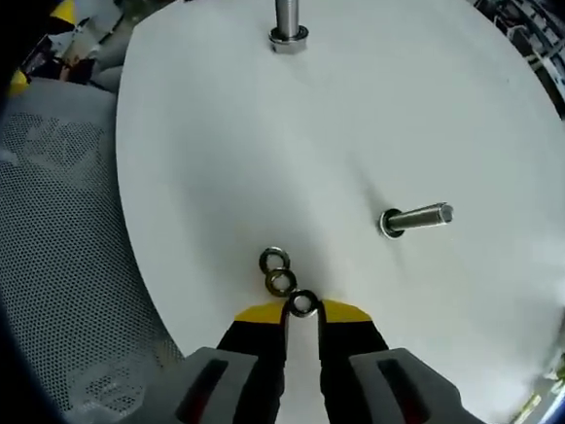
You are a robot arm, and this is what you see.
- The spot at (370, 77) is how far from the spot at (452, 85)? Report lengths in cm. A rough figure will do.
- The distance of the spot at (452, 85) from the spot at (370, 77) is about 11 cm.
- Give the depth of the spot at (316, 196) relative to the camera. Report lengths in cm. A rough figure will do.
- The spot at (316, 196) lies at roughly 13 cm from the camera.
- How far into the scene is the spot at (370, 77), counting from the camera? Report lengths in cm. A rough figure will do.
- The z-distance from the camera to the spot at (370, 77) is 14 cm.
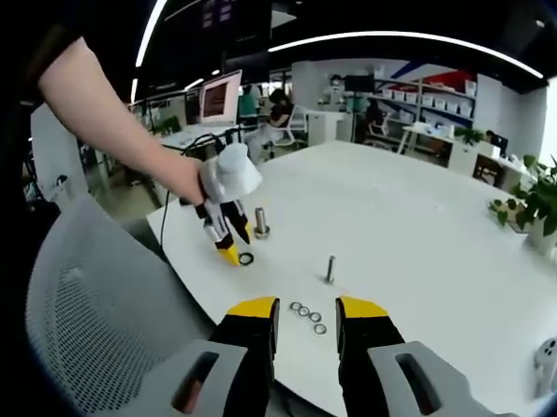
- The spot at (160, 285) is how far from the spot at (368, 142)? Report lengths in cm. A rough figure will do.
- The distance of the spot at (368, 142) from the spot at (160, 285) is about 472 cm.
- Give the depth of the spot at (160, 285) relative to the camera. Report lengths in cm. A rough figure will do.
- The spot at (160, 285) lies at roughly 28 cm from the camera.
- How far into the scene is the spot at (368, 142), counting from the camera? Report lengths in cm. A rough figure will do.
- The z-distance from the camera to the spot at (368, 142) is 407 cm.
